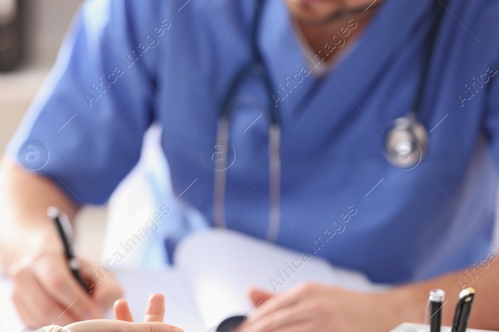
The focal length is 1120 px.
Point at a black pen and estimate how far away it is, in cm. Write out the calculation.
Position in the image: (67, 245)
Opposite edges: (52, 207), (86, 292)
Span in pixels = sqrt((86 - 52)^2 + (292 - 207)^2) = 92 px
Real span ≈ 10.0 cm
Depth = focal length * real span / span in pixels = 1120 * 10.0 / 92 = 121.7 cm
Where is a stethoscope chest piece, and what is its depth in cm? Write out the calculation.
Position in the image: (406, 142)
Opposite edges: (401, 168), (412, 113)
Span in pixels = sqrt((412 - 401)^2 + (168 - 113)^2) = 56 px
Real span ≈ 6.8 cm
Depth = focal length * real span / span in pixels = 1120 * 6.8 / 56 = 136.0 cm
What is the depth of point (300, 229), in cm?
142.0
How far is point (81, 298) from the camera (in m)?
1.178
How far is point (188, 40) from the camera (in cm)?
143.0
